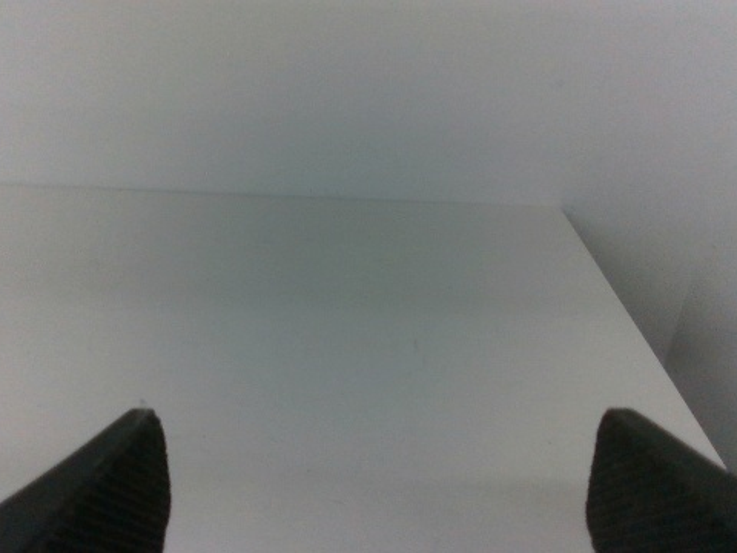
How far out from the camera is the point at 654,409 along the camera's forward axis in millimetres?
405

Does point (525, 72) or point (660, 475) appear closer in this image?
point (660, 475)

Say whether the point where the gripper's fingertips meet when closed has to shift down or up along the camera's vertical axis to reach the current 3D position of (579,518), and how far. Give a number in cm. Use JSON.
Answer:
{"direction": "down", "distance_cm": 7.9}

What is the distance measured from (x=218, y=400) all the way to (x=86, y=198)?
31.8cm

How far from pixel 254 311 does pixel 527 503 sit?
8.54 inches

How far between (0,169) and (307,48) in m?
0.299

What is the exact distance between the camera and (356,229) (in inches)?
23.42

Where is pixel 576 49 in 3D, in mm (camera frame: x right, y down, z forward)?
(173, -189, 592)

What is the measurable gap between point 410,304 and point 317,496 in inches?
7.52

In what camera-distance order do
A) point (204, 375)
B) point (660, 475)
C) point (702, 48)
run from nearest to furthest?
point (660, 475), point (204, 375), point (702, 48)

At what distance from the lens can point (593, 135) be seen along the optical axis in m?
0.632

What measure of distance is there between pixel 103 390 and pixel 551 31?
448mm

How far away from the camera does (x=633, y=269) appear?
0.705 m

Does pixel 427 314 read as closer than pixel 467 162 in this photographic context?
Yes

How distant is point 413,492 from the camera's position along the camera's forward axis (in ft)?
1.092

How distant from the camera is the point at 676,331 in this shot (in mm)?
735

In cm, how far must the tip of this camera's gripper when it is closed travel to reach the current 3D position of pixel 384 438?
25.1

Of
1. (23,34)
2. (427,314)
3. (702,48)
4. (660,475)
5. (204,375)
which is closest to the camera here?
(660,475)

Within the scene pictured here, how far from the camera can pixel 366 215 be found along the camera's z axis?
623 mm

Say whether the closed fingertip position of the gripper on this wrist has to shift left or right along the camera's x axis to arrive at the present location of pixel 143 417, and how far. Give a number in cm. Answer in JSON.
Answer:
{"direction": "left", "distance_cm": 3.8}

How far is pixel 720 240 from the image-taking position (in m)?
0.663

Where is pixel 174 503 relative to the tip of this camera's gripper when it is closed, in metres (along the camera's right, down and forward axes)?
(-0.090, 0.071, 0.195)

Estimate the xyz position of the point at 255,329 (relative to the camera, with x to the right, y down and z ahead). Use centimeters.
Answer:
(-7.3, 3.4, 44.4)

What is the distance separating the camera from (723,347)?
2.158ft

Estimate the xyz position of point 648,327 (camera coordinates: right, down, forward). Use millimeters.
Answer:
(291, 54, 741)

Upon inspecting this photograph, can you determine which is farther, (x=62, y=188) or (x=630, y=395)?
(x=62, y=188)

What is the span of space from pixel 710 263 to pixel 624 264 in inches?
2.95
